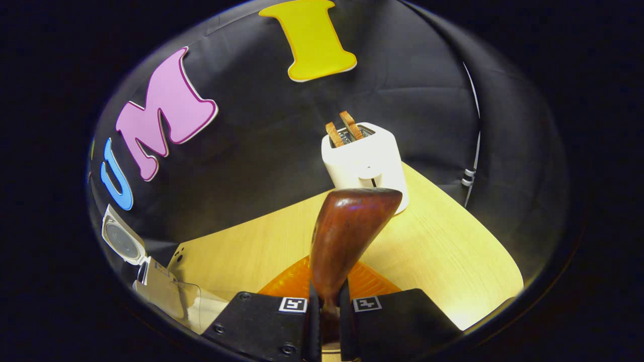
From where this photo was taken, how far away is the wooden table seen at 443,251?
[a] 7.8 cm
[b] 11.5 cm
[c] 16.9 cm
Answer: [c]
Identify whichever of the surface at 423,181 and the white toaster seen at 364,161 lies farther from the camera.
[a] the surface at 423,181
[b] the white toaster seen at 364,161
Answer: [a]
Between the surface at 421,131 and the brown wooden spoon seen at 347,236, what's closest to the camera?
[a] the surface at 421,131
[b] the brown wooden spoon seen at 347,236
Answer: [b]
Give the 3D distance separating the white toaster seen at 364,161 and the brown wooden spoon seen at 347,236.
[a] 16.1 cm
[b] 32.6 cm
[c] 7.9 cm
[d] 3.9 cm
Answer: [a]
depth from camera for the surface at 248,207
[a] 21.1 cm
[b] 43.4 cm
[c] 30.3 cm
Answer: [b]
Which object has the greater depth, the surface at 315,131 or the surface at 262,207?
[a] the surface at 315,131
[b] the surface at 262,207
Answer: [b]
